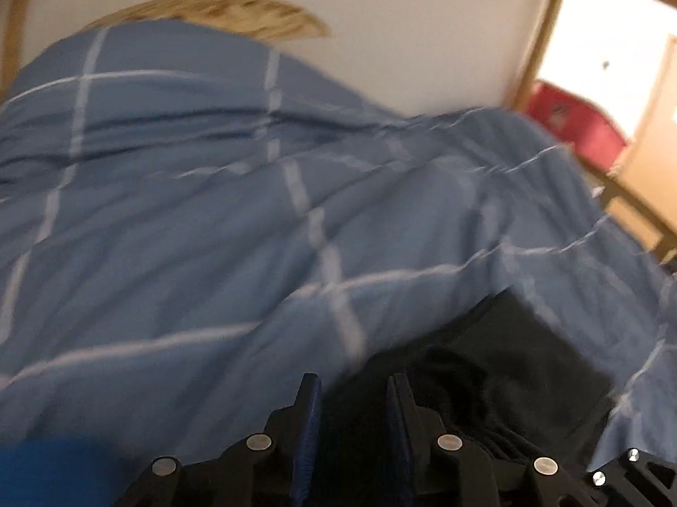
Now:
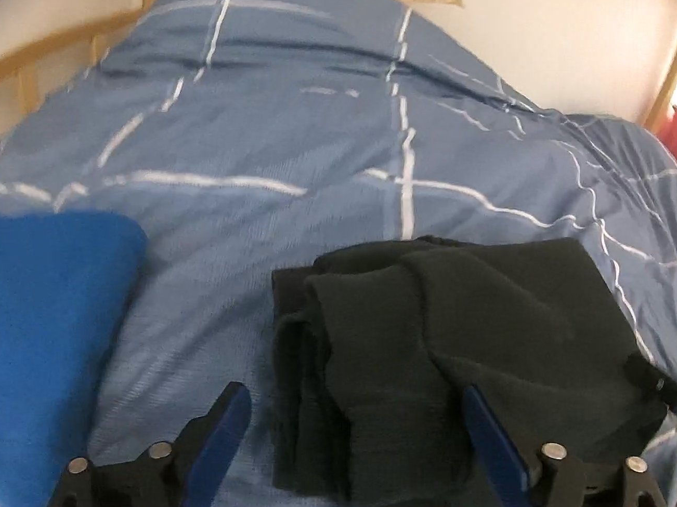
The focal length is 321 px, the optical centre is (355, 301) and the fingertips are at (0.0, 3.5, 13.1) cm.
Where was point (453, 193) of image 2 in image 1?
[380, 282]
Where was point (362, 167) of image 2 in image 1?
[289, 283]
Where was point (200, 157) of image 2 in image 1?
[115, 310]
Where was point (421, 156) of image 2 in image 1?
[344, 247]
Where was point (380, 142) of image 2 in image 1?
[293, 241]
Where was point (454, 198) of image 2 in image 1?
[386, 289]
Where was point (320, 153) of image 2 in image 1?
[239, 276]
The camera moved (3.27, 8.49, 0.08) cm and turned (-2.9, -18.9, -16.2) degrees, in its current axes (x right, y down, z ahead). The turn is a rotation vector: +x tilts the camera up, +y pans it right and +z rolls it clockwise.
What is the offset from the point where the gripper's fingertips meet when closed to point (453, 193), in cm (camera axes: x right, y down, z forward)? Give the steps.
Same point in image 1: (380, 282)
Lens distortion: too large to triangulate
Depth ≈ 26.6 cm
Right of the camera ≈ 8.8 cm
Down from the camera ≈ -9.7 cm
From the fingertips = (right, down, depth) - fingertips = (8.8, -9.7, 26.6) - (0.0, 3.5, 13.1) = (8.8, -13.2, 13.5) cm
Is that point where the fingertips would close? no
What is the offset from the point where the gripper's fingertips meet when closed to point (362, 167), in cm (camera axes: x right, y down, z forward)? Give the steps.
Same point in image 1: (289, 283)
Lens distortion: too large to triangulate
Depth ≈ 25.7 cm
Right of the camera ≈ 0.6 cm
Down from the camera ≈ -11.5 cm
From the fingertips = (right, down, depth) - fingertips = (0.6, -11.5, 25.7) - (0.0, 3.5, 13.1) = (0.6, -15.0, 12.6) cm
Is that point where the fingertips would close? no
